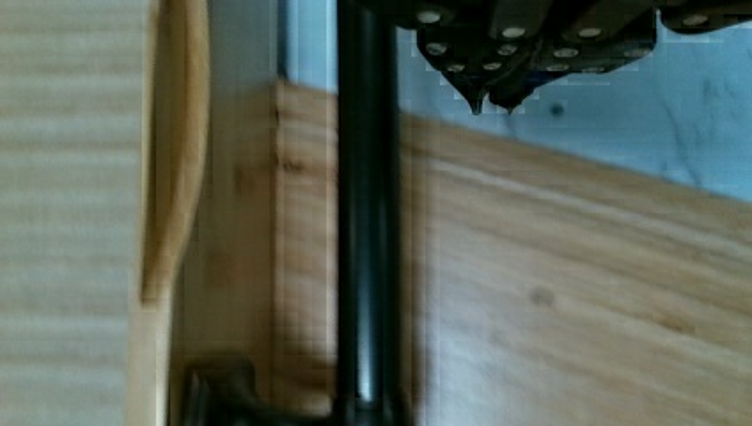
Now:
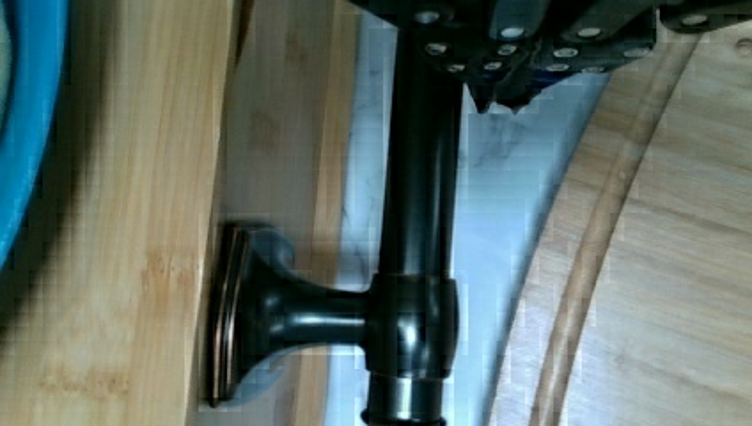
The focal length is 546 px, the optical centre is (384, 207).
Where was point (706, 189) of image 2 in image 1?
[99, 285]
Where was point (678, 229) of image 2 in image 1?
[78, 321]
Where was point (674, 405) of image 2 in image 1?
out of view
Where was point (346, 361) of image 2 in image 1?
out of view
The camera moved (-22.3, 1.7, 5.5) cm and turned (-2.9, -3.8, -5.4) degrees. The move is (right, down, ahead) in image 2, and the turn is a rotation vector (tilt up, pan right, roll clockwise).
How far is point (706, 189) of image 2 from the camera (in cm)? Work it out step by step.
Match in image 1: (99, 285)
Lens distortion: small
Corrected for the turn = (99, 285) rotated by (2.9, 3.8, 5.4) degrees = (140, 231)
Disparity in x = 140 − 706 = -566 px
Pixels from centre = 140 − 384 = -244 px
Depth = (focal length × move right − pixels from centre × move ahead) ÷ disparity = (546 × (-22.3) − (-244) × 5.5) ÷ (-566) = (-12175.8 − (-1342)) ÷ (-566) = -10833.8 ÷ (-566) = 19.1 cm
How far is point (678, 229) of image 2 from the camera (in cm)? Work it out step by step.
Match in image 1: (78, 321)
Lens distortion: small
Corrected for the turn = (78, 321) rotated by (2.9, 3.8, 5.4) degrees = (118, 263)
Disparity in x = 118 − 678 = -560 px
Pixels from centre = 118 − 384 = -266 px
Depth = (focal length × move right − pixels from centre × move ahead) ÷ disparity = (546 × (-22.3) − (-266) × 5.5) ÷ (-560) = (-12175.8 − (-1463)) ÷ (-560) = -10712.8 ÷ (-560) = 19.1 cm
